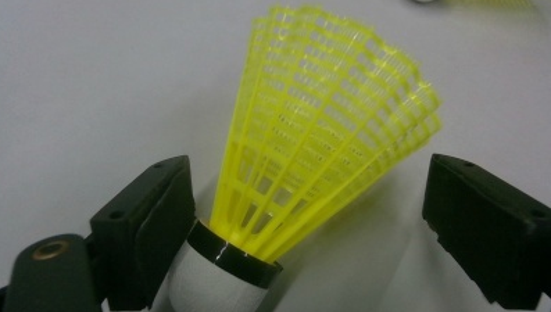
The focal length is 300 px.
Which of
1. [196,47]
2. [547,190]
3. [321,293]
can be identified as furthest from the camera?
[196,47]

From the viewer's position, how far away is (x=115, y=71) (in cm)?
14.1

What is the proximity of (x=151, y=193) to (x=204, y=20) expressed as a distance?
0.125m

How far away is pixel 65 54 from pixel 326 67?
13.8cm

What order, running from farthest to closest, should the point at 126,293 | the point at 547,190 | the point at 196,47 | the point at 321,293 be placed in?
the point at 196,47 → the point at 547,190 → the point at 321,293 → the point at 126,293

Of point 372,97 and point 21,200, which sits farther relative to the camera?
point 21,200

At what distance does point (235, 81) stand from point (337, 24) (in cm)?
7.9

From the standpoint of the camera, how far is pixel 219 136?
0.409 feet

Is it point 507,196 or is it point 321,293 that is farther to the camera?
point 321,293

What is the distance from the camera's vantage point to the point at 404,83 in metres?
0.070

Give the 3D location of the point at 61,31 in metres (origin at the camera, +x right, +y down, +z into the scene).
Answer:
(-0.109, -0.064, 0.153)

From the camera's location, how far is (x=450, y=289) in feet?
0.320

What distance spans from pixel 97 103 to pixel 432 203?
0.136 m

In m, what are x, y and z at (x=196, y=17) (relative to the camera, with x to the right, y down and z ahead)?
(-0.043, -0.076, 0.163)

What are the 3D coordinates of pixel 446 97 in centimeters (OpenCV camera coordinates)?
(8.1, -2.8, 14.1)

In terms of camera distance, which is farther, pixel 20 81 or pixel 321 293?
pixel 20 81

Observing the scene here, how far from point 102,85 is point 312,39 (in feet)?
0.358

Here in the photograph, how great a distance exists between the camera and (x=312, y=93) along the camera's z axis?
7.1 centimetres

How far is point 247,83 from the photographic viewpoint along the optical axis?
0.080 m

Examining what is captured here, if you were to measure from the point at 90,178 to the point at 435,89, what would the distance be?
0.507 ft

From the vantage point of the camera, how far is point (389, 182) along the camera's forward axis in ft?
0.382

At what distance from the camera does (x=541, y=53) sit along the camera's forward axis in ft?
0.527

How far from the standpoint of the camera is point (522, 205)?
62 mm
